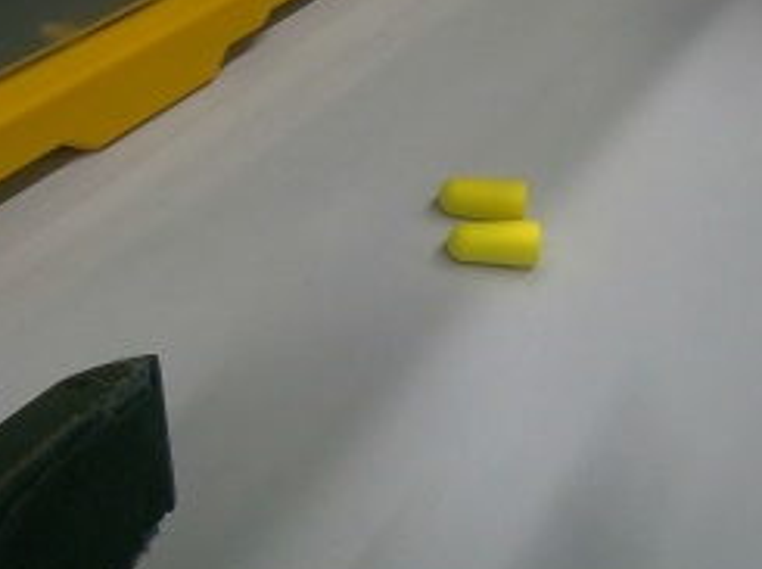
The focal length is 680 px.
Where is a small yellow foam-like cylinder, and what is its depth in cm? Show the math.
Location: (496, 244)
Edges: (449, 244), (539, 244)
Size in pixels = 539 - 449 = 90 px
True size ≈ 2.4 cm
Depth = focal length × true size / size in pixels = 680 × 2.4 / 90 = 18.1 cm
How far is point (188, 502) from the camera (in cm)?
14.6
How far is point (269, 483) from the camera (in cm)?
15.0
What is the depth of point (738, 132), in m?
0.23
